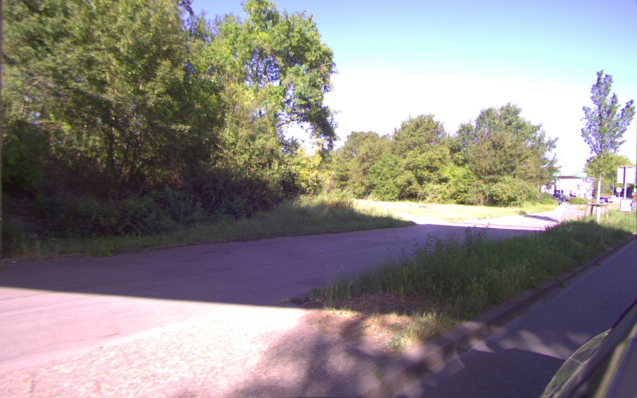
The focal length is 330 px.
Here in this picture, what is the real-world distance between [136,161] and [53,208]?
3414 millimetres

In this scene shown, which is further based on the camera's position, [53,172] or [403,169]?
[403,169]

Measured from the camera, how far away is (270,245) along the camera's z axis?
7.84 m

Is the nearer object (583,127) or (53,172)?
(53,172)

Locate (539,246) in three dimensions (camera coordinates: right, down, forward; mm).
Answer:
(4901, 1083, 7176)

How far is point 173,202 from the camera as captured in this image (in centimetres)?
941

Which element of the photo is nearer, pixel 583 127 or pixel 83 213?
pixel 83 213

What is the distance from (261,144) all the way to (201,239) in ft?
17.0

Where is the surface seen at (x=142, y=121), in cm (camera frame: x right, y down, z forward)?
(-563, -231, 1082)

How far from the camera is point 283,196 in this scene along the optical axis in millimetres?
13690

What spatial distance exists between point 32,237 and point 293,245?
5341mm

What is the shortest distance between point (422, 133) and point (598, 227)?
121ft

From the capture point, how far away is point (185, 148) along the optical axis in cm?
1199

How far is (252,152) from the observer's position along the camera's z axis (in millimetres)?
12715

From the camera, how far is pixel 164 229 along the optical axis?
27.1 ft

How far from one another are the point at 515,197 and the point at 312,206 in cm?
2557

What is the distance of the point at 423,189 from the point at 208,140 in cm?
3076

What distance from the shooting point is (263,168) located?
12152 mm

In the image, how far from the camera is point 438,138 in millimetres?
45872

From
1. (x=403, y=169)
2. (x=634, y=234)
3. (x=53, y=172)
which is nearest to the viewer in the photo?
(x=53, y=172)

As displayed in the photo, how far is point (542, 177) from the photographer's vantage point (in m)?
41.8

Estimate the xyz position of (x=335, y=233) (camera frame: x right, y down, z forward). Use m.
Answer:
(0.66, 1.13, 10.09)

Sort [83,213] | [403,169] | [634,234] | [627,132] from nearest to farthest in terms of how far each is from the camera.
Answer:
[83,213], [634,234], [627,132], [403,169]
